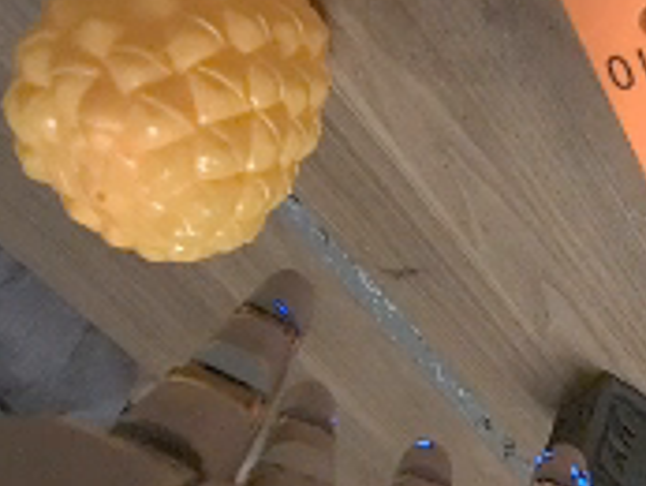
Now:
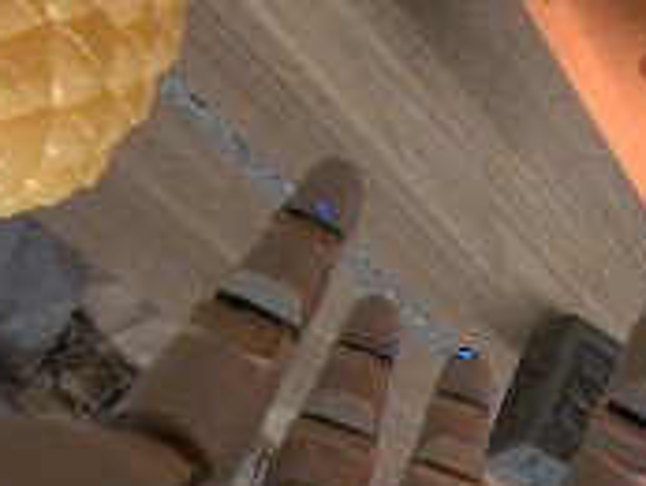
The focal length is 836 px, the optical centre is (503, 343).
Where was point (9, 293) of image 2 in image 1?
[66, 392]
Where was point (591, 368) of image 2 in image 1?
[625, 416]
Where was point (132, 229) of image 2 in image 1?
[195, 326]
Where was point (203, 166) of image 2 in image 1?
[283, 258]
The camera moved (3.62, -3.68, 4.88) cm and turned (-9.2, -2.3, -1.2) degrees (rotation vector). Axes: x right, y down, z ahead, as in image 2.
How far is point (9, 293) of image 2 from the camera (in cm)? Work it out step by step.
In image 1: (66, 392)
Lens distortion: small
Without the rotation = (66, 392) rotated by (9.2, 2.3, 1.2) degrees = (107, 249)
Disparity in x = 107 - 9 = 98 px
Pixels from centre = 107 - 503 = -396 px
Depth = (focal length * move right - pixels from centre * move ahead) / disparity = (836 * 3.62 - (-396) * 4.88) / 98 = (3026.32 - (-1932.48)) / 98 = 4958.8 / 98 = 50.6 cm
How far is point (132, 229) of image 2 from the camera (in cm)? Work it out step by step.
In image 1: (195, 326)
Lens distortion: small, but non-square pixels can throw off triangulation
Depth ~ 44.6 cm
